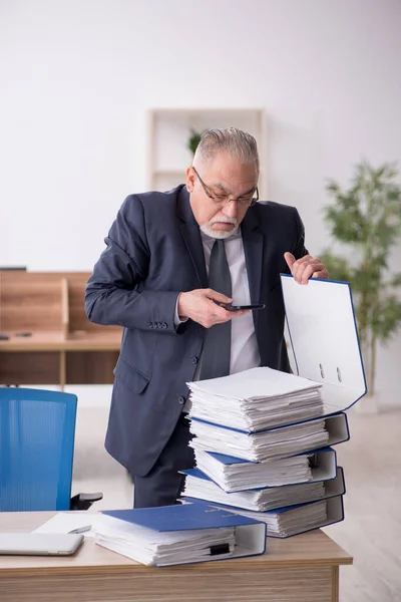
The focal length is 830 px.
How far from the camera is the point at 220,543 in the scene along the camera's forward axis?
167 cm

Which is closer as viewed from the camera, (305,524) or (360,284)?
(305,524)

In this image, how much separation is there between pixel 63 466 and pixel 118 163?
207 inches

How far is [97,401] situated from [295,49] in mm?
3593

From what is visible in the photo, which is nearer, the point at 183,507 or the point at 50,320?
the point at 183,507

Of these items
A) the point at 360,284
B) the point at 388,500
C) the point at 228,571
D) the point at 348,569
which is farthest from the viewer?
the point at 360,284

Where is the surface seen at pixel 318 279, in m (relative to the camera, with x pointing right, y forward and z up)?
(0.27, 1.91, 0.05)

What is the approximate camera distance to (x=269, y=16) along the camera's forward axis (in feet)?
24.1

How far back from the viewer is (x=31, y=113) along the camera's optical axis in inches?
287

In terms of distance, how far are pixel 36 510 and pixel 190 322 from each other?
0.78m

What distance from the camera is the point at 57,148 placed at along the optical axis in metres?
7.32

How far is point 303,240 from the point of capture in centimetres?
234

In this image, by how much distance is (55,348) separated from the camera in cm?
493

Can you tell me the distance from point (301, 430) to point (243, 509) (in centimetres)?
21

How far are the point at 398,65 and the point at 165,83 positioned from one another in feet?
6.88

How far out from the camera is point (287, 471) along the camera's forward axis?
1780 mm

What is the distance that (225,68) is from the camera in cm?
738

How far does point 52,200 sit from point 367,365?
3.17m

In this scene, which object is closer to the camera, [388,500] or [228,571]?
[228,571]

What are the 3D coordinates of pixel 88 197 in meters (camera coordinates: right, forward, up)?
(-0.99, 7.37, 0.92)

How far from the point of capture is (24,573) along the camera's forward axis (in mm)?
1612

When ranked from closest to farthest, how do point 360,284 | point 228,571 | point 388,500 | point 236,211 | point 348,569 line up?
point 228,571, point 236,211, point 348,569, point 388,500, point 360,284

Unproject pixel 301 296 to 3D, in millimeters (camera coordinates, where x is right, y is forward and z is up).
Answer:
(242, 1998, 11)
